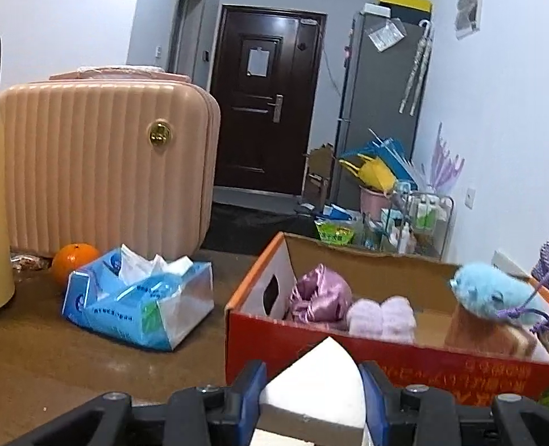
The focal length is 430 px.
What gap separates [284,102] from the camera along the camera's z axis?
4.608 meters

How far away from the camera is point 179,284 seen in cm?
38.5

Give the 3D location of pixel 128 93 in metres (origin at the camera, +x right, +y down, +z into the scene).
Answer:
(-0.168, -0.150, 0.452)

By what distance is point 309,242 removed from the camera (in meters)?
0.515

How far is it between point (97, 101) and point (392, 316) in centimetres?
39.5

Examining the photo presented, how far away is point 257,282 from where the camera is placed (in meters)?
0.380

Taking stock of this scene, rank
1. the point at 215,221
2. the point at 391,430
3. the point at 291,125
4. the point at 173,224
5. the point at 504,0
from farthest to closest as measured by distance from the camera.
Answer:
the point at 291,125 > the point at 504,0 > the point at 215,221 > the point at 173,224 > the point at 391,430

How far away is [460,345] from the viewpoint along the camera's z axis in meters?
0.356

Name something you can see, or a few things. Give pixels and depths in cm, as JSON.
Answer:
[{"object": "blue tissue pack", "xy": [140, 299], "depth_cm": 37.4}, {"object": "orange cardboard box", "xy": [429, 366], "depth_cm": 28.3}, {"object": "white wedge-shaped sponge", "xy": [316, 392], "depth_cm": 12.6}, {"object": "pink satin pouch", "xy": [320, 296], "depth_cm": 37.7}, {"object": "blue plush toy", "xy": [493, 293], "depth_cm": 31.0}, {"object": "pink ribbed case", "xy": [106, 165], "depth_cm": 47.3}]

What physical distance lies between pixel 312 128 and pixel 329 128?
0.598 ft

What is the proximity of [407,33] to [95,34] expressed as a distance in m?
2.137

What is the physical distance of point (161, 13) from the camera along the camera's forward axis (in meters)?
2.890

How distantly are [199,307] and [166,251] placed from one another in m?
0.109

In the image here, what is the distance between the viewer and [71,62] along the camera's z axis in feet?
8.178

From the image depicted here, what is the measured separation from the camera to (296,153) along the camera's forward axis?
4743 millimetres

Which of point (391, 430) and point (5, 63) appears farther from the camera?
point (5, 63)

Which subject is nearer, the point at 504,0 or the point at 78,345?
the point at 78,345

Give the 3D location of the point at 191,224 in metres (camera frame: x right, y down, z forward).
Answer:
(-0.100, 0.001, 0.507)
